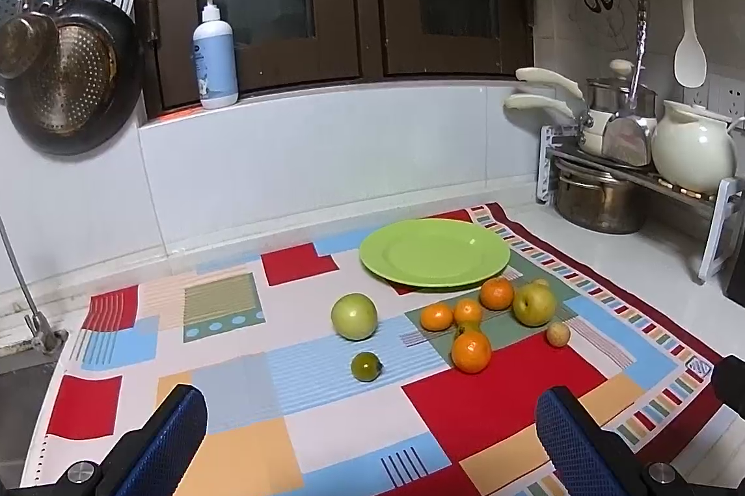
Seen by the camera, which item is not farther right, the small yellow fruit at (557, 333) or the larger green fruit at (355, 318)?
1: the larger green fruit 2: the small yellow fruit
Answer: 1
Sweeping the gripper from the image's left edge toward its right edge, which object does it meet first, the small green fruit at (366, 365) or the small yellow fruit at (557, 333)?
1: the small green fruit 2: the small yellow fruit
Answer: 1
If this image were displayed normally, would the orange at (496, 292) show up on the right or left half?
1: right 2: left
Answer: 1
